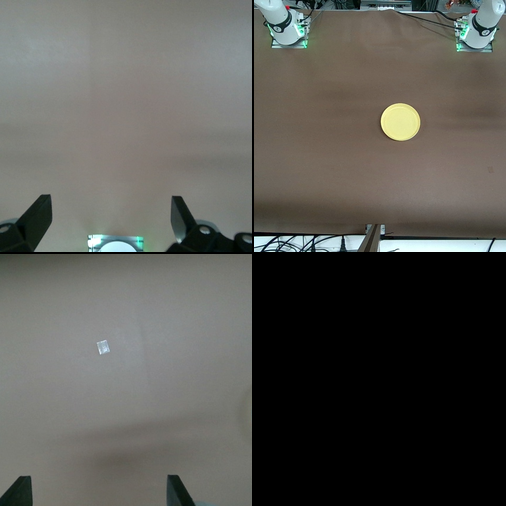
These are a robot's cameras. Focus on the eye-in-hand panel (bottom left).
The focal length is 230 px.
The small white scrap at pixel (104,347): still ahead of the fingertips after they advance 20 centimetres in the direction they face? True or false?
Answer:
True.
